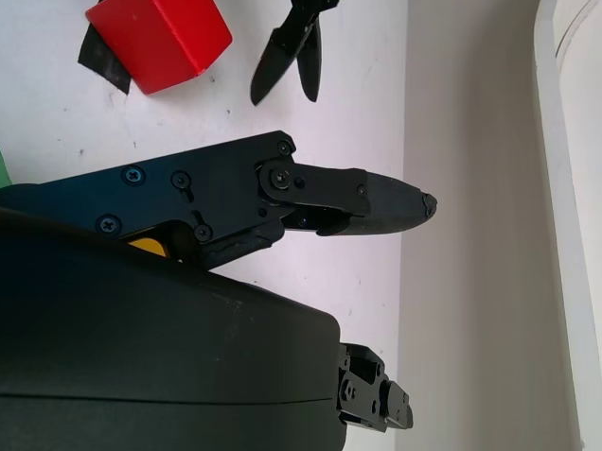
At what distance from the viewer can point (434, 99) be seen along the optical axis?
36.76 inches

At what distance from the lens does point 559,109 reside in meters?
0.732

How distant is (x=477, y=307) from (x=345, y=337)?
41.0 cm

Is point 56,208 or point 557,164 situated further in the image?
point 557,164

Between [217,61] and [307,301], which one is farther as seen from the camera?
[307,301]

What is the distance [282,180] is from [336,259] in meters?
0.363

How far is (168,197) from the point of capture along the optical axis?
7.8cm

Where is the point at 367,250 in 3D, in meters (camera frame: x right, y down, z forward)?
(0.098, 0.036, 0.547)

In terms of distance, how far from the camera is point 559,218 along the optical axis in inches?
25.93

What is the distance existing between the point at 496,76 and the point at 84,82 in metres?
1.005

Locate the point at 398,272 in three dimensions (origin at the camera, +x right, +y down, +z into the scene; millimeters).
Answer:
(178, 87, 679)

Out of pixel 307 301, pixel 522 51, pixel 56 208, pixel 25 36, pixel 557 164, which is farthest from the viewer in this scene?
pixel 522 51

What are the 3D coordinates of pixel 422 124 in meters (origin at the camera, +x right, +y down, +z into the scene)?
(0.298, -0.248, 0.905)

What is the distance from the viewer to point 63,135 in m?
0.181

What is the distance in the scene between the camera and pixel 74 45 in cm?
18.9

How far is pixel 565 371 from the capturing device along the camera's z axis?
23.71 inches

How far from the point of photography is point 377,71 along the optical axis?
65.6cm

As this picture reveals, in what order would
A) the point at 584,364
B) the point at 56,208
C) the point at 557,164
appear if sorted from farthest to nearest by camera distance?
the point at 557,164, the point at 584,364, the point at 56,208

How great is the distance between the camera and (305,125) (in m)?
0.404

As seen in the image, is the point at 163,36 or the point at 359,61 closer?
the point at 163,36

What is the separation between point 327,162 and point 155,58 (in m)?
0.270

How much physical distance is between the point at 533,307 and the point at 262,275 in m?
0.640

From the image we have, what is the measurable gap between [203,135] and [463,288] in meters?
0.659
